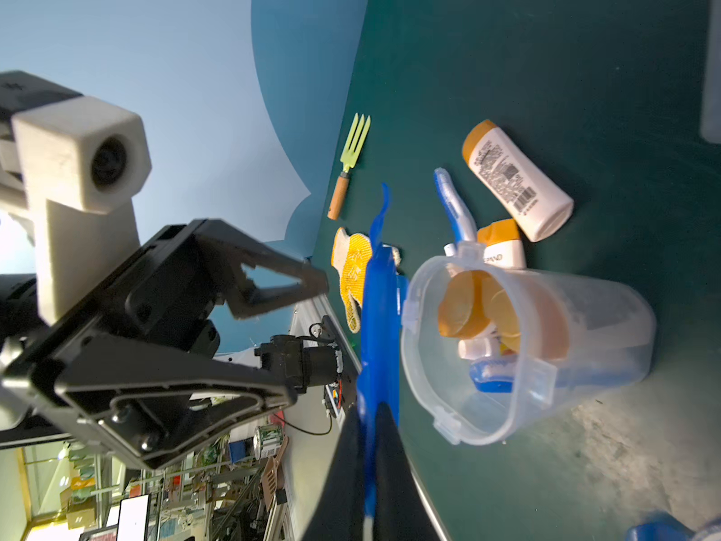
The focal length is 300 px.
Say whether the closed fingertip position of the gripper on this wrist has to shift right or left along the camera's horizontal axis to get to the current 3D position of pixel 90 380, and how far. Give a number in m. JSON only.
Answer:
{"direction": "left", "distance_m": 0.098}

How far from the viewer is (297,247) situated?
0.774 meters

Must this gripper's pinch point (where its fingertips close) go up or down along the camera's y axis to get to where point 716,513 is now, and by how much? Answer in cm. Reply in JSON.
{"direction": "down", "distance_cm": 7.4}

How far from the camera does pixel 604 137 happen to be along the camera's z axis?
0.211 metres

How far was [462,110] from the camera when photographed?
0.331m

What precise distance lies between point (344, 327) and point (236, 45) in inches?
20.40

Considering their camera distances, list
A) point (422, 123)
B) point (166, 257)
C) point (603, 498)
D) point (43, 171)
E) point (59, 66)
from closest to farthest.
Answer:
point (43, 171) → point (166, 257) → point (603, 498) → point (422, 123) → point (59, 66)

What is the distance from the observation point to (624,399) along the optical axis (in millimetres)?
200

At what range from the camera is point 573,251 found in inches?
8.95

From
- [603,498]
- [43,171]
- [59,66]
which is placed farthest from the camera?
[59,66]

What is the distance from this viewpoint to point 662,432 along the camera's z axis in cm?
18.4

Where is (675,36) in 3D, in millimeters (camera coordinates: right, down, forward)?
(195, -135, 179)

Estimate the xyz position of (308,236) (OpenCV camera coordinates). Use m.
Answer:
(-0.133, -0.083, 0.768)

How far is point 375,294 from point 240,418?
9.3 centimetres

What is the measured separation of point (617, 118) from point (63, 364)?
1.086 ft

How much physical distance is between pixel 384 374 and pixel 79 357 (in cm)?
11.4

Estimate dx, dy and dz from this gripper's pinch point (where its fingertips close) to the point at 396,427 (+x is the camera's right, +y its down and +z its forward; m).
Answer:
(0.009, -0.006, -0.014)

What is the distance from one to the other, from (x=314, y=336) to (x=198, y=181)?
0.386 m

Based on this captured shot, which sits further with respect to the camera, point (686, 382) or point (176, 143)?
point (176, 143)

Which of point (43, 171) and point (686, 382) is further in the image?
point (686, 382)

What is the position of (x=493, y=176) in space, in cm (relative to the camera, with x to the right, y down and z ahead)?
(11.8, -7.7, 26.3)

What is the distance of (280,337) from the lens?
52.6cm

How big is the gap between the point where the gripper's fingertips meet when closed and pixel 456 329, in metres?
0.083

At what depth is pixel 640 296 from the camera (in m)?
0.190

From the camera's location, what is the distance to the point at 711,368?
0.546 feet

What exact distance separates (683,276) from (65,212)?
0.304 m
